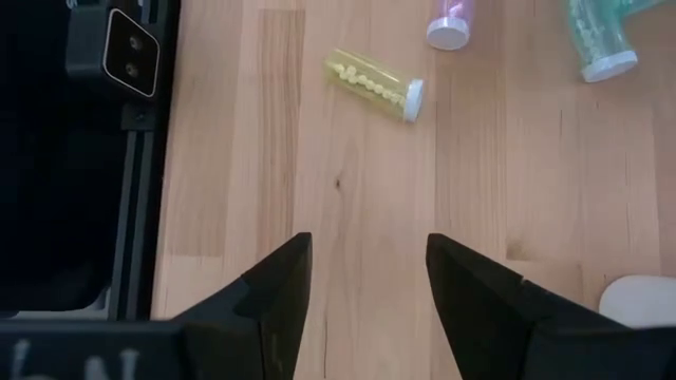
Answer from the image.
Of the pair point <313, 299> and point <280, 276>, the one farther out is point <313, 299>.
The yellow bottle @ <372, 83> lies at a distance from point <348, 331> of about one hundred sixty-five millimetres.
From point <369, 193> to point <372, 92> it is sixty-nine millimetres.
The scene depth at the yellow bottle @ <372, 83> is two hundred thirty-five millimetres.
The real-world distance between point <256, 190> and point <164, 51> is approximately one hundred twenty millimetres.
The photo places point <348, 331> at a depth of two hundred twenty millimetres.
